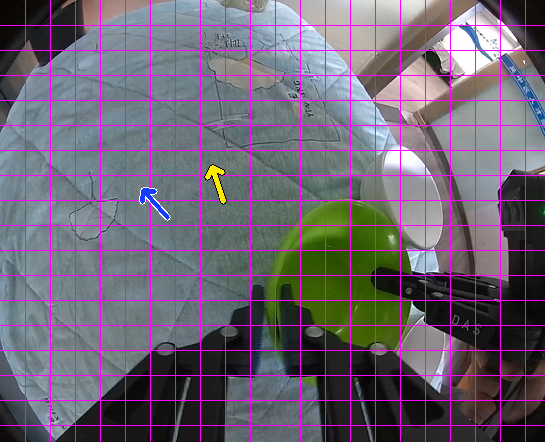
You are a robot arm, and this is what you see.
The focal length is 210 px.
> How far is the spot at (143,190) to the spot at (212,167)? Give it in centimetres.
5.2 cm
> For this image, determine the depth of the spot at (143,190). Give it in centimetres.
12.0 cm
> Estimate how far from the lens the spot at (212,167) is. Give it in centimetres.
13.8 cm
